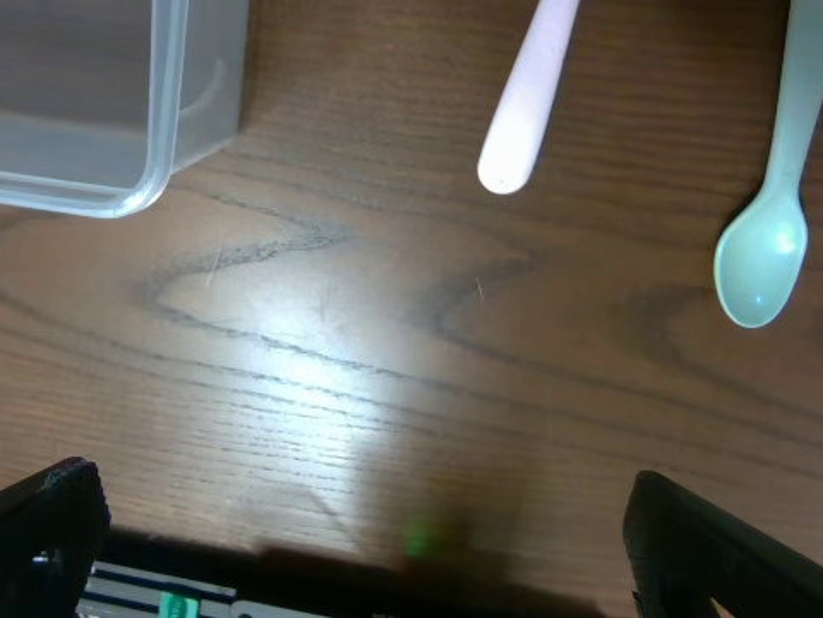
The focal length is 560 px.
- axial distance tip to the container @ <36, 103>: 7 inches
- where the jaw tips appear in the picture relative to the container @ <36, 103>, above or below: below
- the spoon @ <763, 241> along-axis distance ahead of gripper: 6 inches
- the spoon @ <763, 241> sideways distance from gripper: right: 6 inches
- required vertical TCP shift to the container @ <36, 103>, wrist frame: up: 2 inches
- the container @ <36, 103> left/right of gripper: left
